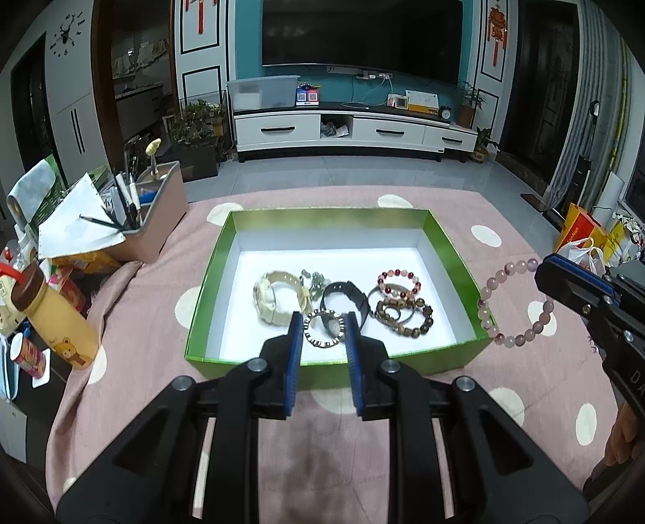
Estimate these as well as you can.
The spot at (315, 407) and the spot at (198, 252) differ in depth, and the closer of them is the spot at (315, 407).
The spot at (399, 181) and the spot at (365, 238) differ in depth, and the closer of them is the spot at (365, 238).
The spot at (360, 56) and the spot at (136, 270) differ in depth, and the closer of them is the spot at (136, 270).
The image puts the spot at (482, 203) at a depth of 51 cm.
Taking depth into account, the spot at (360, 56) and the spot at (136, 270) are 201 cm apart.
